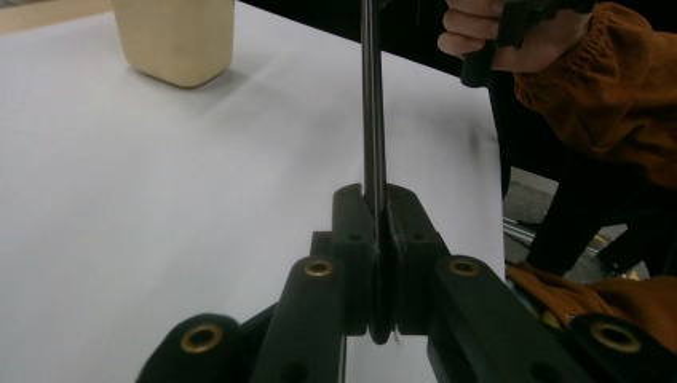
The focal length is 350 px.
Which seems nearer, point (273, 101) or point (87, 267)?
point (87, 267)

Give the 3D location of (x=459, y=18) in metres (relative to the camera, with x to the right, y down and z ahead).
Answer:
(0.095, -0.135, 0.269)

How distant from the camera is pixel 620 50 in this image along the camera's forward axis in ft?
0.977

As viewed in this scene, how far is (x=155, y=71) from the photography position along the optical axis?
12.58 inches

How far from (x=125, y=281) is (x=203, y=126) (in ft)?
0.502

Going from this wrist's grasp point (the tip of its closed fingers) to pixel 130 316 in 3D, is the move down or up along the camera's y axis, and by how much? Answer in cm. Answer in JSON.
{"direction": "down", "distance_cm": 5.6}

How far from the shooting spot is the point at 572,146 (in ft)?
1.161

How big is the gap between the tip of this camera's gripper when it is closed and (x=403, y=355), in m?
0.118

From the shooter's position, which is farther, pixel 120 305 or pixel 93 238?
pixel 93 238

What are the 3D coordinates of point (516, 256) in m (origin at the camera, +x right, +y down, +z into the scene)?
(0.673, 0.244, 1.293)

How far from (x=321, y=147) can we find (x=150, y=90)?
0.168 meters

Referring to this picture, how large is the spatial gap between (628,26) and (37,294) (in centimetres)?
45.4

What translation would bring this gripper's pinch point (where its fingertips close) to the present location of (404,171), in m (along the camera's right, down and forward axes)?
(0.052, -0.025, 0.208)

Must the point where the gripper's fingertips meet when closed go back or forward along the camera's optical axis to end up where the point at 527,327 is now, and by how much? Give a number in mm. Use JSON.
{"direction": "back", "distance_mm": 66}

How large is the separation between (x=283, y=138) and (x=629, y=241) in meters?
1.455

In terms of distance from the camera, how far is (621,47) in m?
0.296

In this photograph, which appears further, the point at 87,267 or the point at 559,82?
the point at 559,82

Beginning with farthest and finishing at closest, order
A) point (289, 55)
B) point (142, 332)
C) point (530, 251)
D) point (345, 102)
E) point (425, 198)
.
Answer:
point (530, 251)
point (289, 55)
point (345, 102)
point (425, 198)
point (142, 332)

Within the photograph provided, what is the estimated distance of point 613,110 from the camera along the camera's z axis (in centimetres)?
30.8

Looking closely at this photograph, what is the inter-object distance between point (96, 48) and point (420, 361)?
0.410 m

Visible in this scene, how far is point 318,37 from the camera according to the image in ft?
1.708

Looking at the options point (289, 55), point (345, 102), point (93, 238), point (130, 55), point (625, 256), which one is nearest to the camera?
point (93, 238)

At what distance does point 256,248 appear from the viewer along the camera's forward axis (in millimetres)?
219

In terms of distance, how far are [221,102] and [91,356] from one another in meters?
0.237

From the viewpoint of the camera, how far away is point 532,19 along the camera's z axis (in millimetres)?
197

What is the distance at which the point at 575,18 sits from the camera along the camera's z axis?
26.5 cm

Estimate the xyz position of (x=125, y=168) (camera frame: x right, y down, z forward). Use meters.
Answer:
(-0.149, -0.016, 0.241)
